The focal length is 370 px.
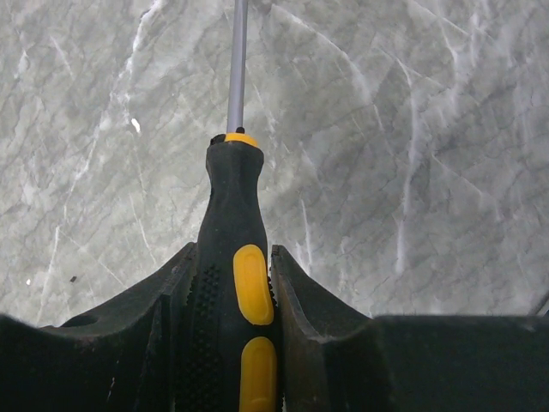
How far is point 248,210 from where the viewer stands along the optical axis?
0.405ft

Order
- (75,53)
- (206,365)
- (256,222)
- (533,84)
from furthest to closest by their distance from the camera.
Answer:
(75,53) → (533,84) → (256,222) → (206,365)

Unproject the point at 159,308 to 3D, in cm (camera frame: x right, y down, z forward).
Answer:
(-2.7, 2.4, 8.5)

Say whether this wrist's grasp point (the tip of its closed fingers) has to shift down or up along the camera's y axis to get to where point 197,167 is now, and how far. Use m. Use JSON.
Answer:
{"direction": "up", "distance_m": 0.038}

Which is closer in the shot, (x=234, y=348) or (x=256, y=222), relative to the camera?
(x=234, y=348)

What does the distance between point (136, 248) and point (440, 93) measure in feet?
0.572

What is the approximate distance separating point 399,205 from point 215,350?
115 millimetres

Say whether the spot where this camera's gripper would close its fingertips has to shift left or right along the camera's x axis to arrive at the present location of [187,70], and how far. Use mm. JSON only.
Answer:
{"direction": "left", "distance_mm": 30}

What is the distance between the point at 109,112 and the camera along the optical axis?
20.2cm

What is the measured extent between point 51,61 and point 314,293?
20.7 centimetres

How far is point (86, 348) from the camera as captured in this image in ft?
0.155

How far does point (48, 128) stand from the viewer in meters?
0.211

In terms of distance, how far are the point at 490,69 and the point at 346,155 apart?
6.9cm

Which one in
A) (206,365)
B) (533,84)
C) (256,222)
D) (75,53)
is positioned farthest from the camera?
(75,53)

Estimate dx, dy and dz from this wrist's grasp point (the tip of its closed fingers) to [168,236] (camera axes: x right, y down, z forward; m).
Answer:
(-0.044, -0.001, 0.056)

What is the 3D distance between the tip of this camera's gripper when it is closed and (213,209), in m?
0.030

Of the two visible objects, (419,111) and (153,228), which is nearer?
(419,111)

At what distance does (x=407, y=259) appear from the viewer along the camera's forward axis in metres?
0.180

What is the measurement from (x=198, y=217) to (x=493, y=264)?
14.3 centimetres

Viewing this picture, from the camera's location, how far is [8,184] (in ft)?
0.732

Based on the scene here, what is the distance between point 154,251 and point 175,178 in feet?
0.146

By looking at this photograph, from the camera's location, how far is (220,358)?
0.313 feet

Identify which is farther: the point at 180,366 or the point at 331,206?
the point at 331,206

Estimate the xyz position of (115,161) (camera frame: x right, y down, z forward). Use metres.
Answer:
(-0.090, -0.025, 0.205)

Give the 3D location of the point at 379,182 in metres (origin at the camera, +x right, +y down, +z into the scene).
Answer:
(0.049, -0.011, 0.178)

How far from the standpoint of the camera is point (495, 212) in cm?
16.9

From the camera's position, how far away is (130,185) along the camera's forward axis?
0.205m
